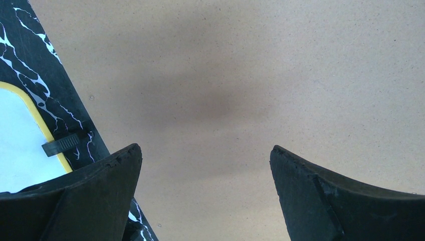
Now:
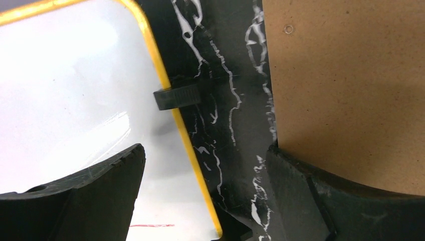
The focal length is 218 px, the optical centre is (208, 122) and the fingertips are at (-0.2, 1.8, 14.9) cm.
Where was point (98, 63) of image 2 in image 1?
out of view
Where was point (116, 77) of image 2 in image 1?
[3, 140]
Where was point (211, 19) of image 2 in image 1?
[57, 93]
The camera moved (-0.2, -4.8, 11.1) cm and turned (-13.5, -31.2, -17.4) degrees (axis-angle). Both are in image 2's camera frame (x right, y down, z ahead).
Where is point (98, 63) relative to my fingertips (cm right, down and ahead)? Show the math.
In image 1: out of view, so can't triangulate
Depth by eye ≈ 13.6 cm
Right of the camera = (x − centre x) × depth ÷ focal length = (98 − 208) × 13.6 ÷ 218 = -6.9 cm
Down from the camera = (y − centre y) × depth ÷ focal length = (63 − 122) × 13.6 ÷ 218 = -3.7 cm
Offset = (right, down, depth) − fingertips = (-6.9, -3.7, 13.6) − (-0.2, 1.8, 14.9) = (-6.7, -5.5, -1.3) cm
Between the fingers? no
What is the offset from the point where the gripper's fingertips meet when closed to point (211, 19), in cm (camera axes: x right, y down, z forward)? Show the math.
In image 1: (57, 93)
Lens distortion: small
Without the rotation = (57, 93) rotated by (13.5, 31.2, 17.4) degrees = (209, 24)
Shift in y = 24 − 19 = 5 px, too small to triangulate
Depth by eye ≈ 13.3 cm
Right of the camera = (x − centre x) × depth ÷ focal length = (211 − 208) × 13.3 ÷ 218 = 0.2 cm
Down from the camera = (y − centre y) × depth ÷ focal length = (19 − 122) × 13.3 ÷ 218 = -6.3 cm
Offset = (right, down, depth) − fingertips = (0.2, -6.3, 13.3) − (-0.2, 1.8, 14.9) = (0.4, -8.1, -1.6) cm
Between the fingers? no
